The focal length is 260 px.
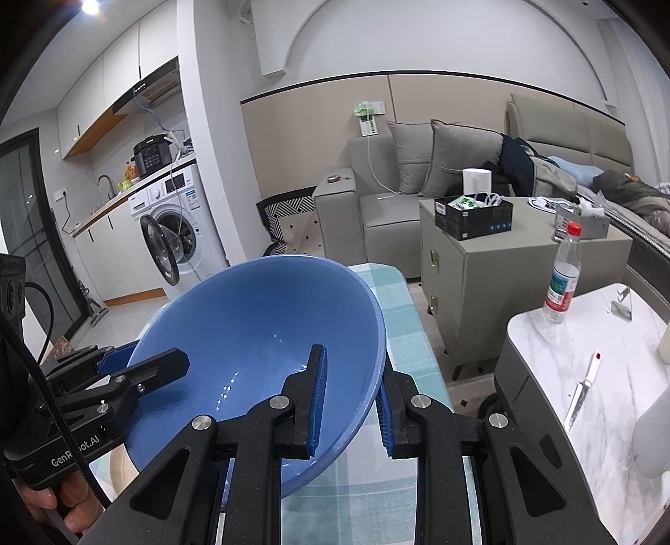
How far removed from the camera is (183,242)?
52.61 inches

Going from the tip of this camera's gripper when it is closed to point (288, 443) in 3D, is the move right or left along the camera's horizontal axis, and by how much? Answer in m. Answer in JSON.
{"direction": "left", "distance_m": 0.018}

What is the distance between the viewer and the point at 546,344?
40.7cm

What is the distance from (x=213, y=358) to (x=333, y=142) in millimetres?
1738

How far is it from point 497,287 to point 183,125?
2.263m

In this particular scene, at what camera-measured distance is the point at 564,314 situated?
0.425 metres

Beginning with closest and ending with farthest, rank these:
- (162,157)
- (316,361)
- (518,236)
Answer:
(316,361) < (518,236) < (162,157)

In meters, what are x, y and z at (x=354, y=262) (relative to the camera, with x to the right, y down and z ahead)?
(0.036, -0.131, 1.212)

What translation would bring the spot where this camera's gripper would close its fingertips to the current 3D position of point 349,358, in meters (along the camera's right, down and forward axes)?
(0.001, 0.004, 0.021)

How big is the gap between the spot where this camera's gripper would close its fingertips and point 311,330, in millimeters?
58

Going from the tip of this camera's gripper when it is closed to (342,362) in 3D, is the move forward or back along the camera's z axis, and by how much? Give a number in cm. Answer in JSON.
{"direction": "forward", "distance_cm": 2.7}

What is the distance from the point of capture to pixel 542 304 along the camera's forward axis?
562mm

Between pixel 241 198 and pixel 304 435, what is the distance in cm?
164.0

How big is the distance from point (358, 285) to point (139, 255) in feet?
6.926

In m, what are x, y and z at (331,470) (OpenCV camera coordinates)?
(-0.018, 0.204, 0.239)

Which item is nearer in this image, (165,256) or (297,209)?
(165,256)

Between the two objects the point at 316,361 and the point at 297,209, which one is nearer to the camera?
the point at 316,361

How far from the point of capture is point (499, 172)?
1064 mm

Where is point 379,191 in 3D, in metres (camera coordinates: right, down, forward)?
(0.214, -0.642, 1.587)

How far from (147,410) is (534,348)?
1.933ft

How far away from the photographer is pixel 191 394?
150 millimetres

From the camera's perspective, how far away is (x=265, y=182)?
1720mm

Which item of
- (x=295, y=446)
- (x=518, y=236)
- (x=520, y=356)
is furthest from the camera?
(x=518, y=236)

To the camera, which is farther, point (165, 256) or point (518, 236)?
point (165, 256)

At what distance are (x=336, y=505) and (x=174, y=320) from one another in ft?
0.787

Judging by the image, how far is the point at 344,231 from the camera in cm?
111.8

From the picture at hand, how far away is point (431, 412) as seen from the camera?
73 millimetres
